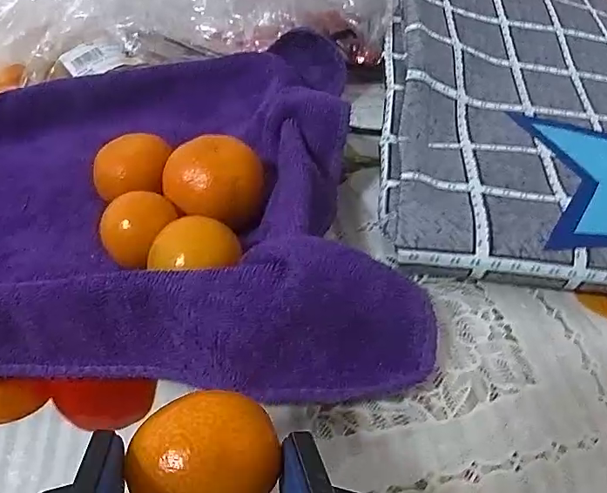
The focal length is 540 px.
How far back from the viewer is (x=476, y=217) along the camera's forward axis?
0.195 meters

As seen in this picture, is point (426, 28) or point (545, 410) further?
point (426, 28)

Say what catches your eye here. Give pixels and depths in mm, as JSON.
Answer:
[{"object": "blue star", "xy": [600, 144], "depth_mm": 246}, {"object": "round orange mandarin", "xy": [202, 461], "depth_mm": 102}]

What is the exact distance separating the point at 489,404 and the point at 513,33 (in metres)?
0.254

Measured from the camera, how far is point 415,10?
300 mm

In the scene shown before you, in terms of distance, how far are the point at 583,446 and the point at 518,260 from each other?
0.070 meters

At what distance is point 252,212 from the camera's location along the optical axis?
0.213m

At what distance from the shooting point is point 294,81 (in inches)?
11.27

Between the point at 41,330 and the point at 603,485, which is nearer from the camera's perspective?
the point at 603,485

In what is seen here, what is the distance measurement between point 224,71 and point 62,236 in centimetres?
14.6

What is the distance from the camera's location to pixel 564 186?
0.713ft

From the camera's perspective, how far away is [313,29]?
0.320m

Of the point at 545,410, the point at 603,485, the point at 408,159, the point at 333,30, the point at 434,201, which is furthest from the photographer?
the point at 333,30

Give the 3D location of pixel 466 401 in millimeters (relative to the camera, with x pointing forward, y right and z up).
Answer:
(157, 52, -46)

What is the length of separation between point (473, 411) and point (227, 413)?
0.270ft

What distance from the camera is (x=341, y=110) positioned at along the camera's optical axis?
23.5 centimetres

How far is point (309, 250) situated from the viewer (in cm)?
15.3

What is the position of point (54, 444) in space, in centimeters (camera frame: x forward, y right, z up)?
(14.9, -7.8, -6.2)
